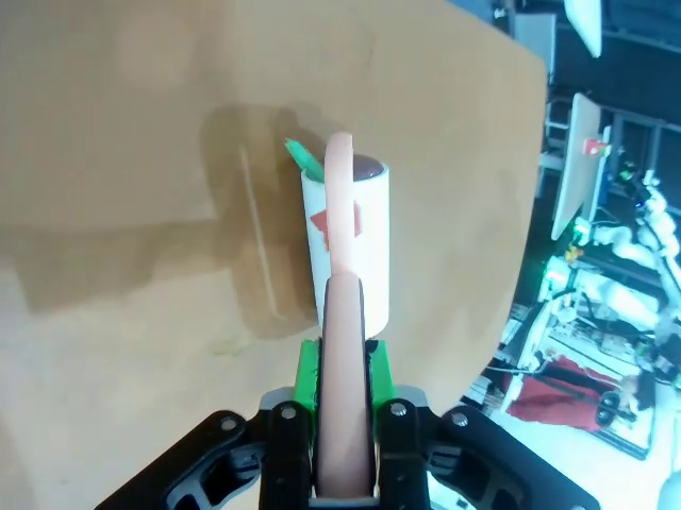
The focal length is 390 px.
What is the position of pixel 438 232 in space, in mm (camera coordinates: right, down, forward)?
(96, -28, 363)

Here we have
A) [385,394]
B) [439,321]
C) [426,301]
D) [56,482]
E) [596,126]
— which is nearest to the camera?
[385,394]

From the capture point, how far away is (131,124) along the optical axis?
0.431 ft

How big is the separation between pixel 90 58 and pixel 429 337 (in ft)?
1.340

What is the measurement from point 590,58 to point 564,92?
0.647m

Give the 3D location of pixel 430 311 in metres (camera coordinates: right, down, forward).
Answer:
(0.097, 0.055, 0.405)

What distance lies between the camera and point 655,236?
118.1 cm

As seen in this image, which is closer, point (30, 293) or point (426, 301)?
point (30, 293)

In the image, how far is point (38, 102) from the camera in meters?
0.099

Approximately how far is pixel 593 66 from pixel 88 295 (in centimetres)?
463.4

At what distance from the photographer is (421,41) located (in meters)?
0.256

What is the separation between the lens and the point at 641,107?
9.479 ft

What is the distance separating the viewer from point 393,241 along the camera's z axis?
0.303 meters

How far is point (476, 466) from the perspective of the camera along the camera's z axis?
91 millimetres

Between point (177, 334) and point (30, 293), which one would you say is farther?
point (177, 334)

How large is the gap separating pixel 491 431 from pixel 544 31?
417.7 centimetres

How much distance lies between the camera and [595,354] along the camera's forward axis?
3548 millimetres

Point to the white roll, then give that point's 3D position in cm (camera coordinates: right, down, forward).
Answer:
(367, 239), at (1.4, -1.1, 19.5)

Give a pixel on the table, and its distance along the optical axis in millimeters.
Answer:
(128, 160), 136 millimeters
